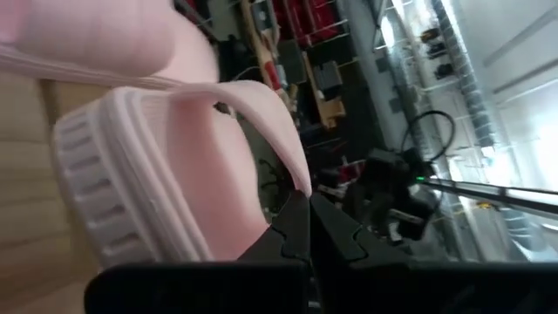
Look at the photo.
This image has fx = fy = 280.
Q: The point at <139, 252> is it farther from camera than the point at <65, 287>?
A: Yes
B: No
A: B: No
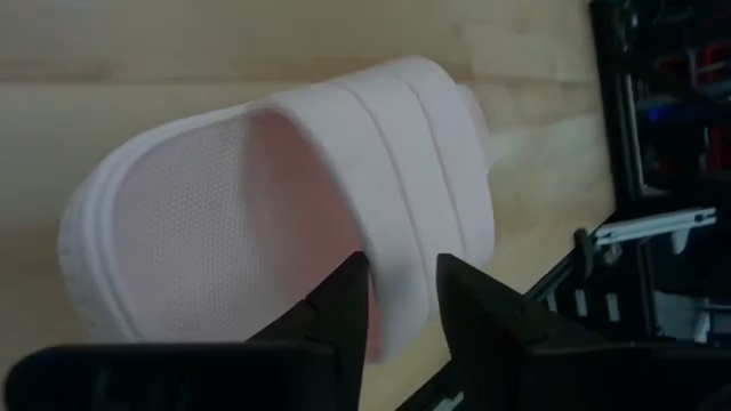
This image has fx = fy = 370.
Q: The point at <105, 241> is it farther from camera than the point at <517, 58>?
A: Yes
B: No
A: B: No
